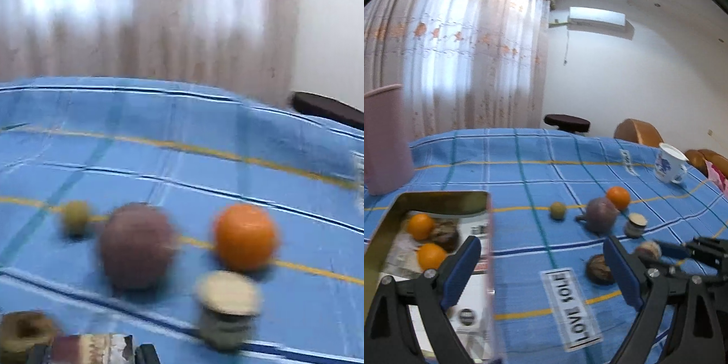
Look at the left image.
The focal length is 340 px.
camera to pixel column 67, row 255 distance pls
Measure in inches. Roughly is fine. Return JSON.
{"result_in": 8}
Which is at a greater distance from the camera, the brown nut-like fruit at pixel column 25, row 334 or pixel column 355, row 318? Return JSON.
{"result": "pixel column 355, row 318"}
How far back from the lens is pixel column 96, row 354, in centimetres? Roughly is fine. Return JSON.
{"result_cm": 10}
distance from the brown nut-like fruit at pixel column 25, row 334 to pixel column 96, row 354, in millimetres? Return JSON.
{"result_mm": 56}
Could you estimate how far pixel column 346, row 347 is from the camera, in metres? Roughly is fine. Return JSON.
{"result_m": 0.17}
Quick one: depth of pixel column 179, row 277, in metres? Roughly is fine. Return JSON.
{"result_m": 0.20}
